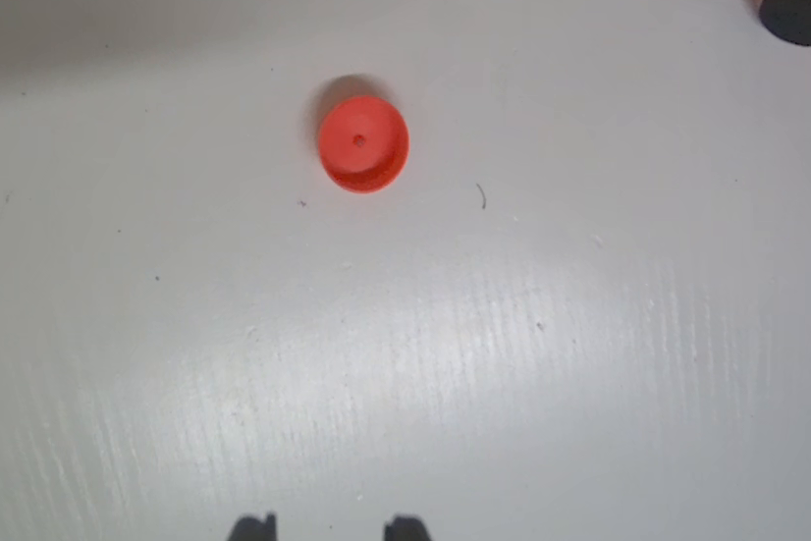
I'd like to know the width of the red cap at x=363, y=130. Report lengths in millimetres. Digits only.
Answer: 27
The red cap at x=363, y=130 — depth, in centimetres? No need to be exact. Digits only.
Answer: 19
